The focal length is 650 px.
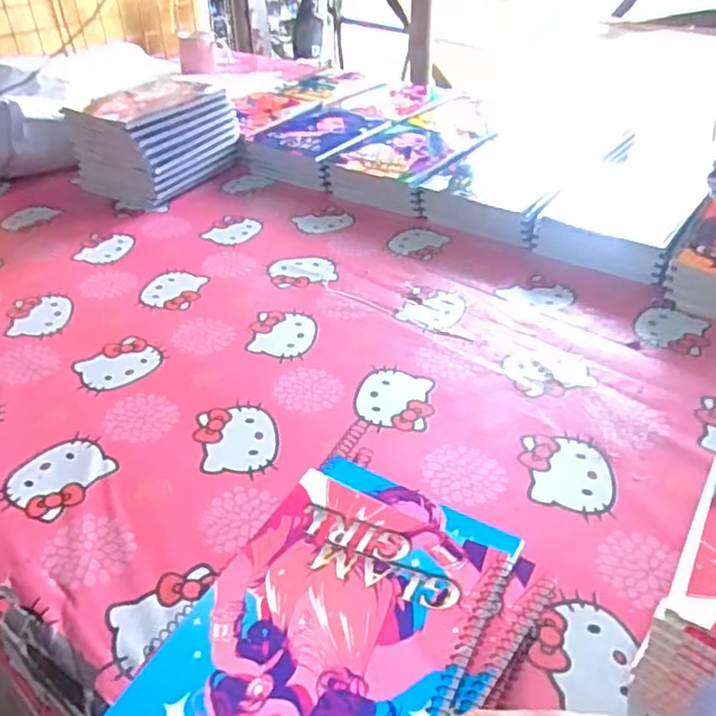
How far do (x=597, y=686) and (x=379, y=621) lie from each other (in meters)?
0.140

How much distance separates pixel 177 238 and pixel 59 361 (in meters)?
0.277

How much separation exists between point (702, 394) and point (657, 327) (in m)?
0.107

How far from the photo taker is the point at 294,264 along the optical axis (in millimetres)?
808

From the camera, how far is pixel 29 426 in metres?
0.577

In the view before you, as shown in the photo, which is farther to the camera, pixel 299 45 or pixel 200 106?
pixel 299 45

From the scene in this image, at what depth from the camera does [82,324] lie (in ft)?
2.330

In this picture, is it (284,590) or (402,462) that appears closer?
(284,590)

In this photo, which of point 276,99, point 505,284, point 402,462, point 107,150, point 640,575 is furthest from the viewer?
point 276,99

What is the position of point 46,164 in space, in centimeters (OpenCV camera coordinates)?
(-49.3, -30.7, 102.5)

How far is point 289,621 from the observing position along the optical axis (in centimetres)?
37.1

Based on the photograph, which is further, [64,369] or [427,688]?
[64,369]

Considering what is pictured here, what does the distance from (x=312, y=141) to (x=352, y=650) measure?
2.718ft

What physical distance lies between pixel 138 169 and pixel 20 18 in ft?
2.816

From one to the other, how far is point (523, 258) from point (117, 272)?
19.74 inches

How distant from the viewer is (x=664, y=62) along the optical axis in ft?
5.533

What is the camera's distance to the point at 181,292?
760 mm

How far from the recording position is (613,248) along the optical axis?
0.767 metres

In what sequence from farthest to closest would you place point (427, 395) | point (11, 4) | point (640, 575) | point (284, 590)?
point (11, 4)
point (427, 395)
point (640, 575)
point (284, 590)

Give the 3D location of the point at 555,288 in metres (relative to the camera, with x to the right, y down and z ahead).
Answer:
(0.228, -0.080, 0.748)

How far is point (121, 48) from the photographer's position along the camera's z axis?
1580 millimetres

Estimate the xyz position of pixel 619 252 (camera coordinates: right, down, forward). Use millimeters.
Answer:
(309, -124, 764)

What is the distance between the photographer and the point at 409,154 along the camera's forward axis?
0.966 meters
